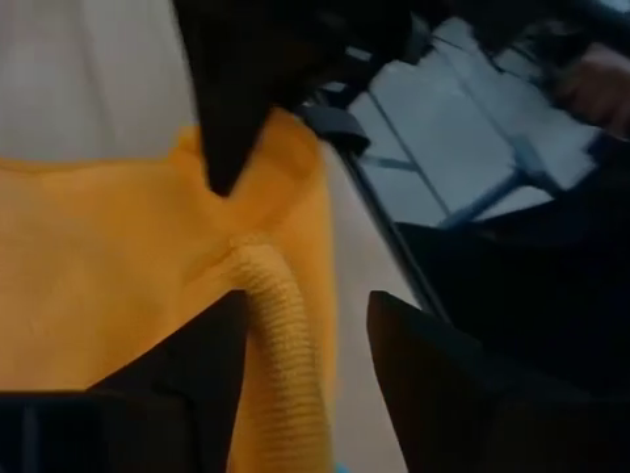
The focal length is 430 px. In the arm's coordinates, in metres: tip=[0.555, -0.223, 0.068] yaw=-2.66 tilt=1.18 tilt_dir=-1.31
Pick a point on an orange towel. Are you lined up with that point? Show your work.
Orange towel: at (50, 263)
Where the gripper would land if lowered straight down: (299, 330)
Offset right in the picture ≈ -0.067 m
Offset up in the picture ≈ 0.031 m
Picture right, in the arm's axes = (cos(yaw), sin(yaw)) = (cos(-2.66), sin(-2.66)) = (-0.886, -0.463)
Picture up, in the arm's axes = (-sin(yaw), cos(yaw)) = (0.463, -0.886)
Move = offset right × picture right + offset up × picture up = -0.067 × (-0.886, -0.463) + 0.031 × (0.463, -0.886) = (0.074, 0.004) m
Target = tip + move = (0.555, -0.223) + (0.074, 0.004) = (0.629, -0.219) m
Length of the move = √(0.074² + 0.004²) = 0.074 m
Lined up (within 0.02 m)? 0.074 ≥ 0.02, so no
